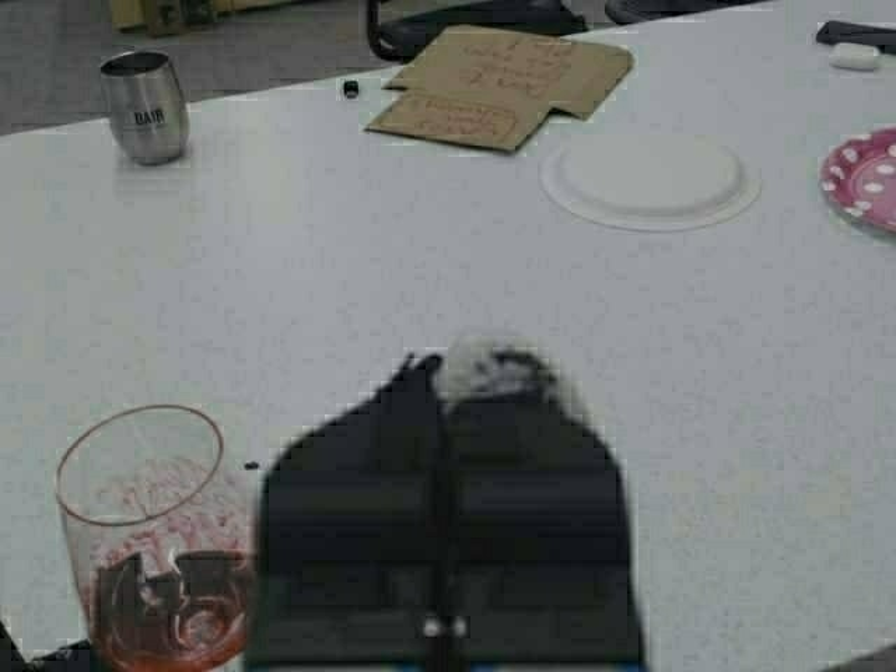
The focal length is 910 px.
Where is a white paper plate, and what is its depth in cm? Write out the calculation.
Location: (623, 181)
Edge pixels: (542, 182), (759, 182)
Span in pixels = 759 - 542 = 217 px
True span ≈ 21.1 cm
Depth = focal length × true span / span in pixels = 910 × 21.1 / 217 = 88.5 cm
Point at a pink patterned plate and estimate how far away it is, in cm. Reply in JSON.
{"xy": [860, 168], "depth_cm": 87.6}
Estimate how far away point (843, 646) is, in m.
0.48
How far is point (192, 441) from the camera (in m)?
0.35
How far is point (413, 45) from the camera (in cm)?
205.8
